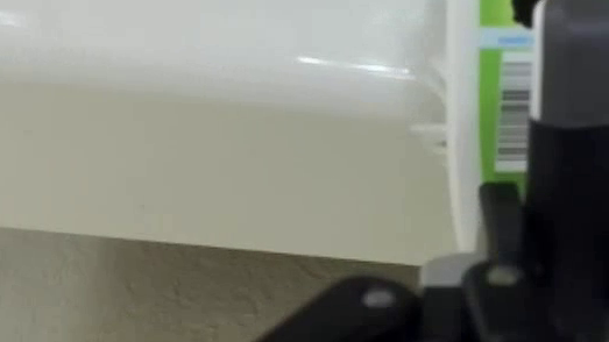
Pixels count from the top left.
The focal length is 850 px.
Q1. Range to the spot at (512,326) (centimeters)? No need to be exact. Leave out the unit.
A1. 11

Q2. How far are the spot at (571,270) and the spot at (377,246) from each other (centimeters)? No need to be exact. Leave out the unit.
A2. 10

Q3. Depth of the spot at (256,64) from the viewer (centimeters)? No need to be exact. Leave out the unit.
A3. 20

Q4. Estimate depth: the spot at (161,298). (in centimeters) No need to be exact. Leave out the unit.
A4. 39

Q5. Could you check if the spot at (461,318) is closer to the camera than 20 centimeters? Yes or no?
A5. Yes.

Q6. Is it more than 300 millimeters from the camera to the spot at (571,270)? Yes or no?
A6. No.

